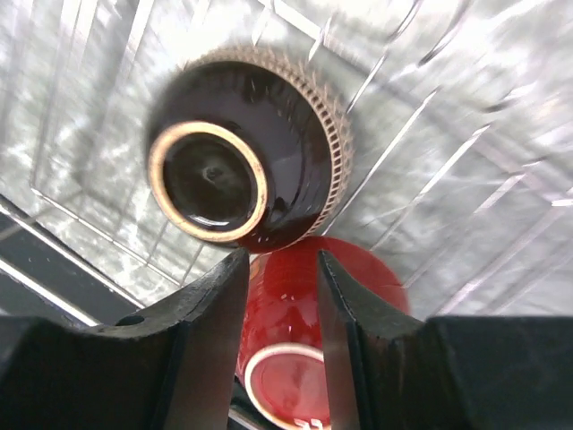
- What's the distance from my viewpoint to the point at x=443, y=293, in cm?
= 24.1
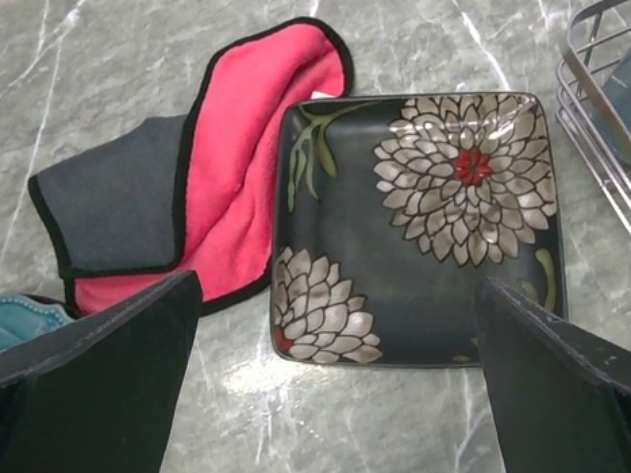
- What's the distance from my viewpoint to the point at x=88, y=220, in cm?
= 41.4
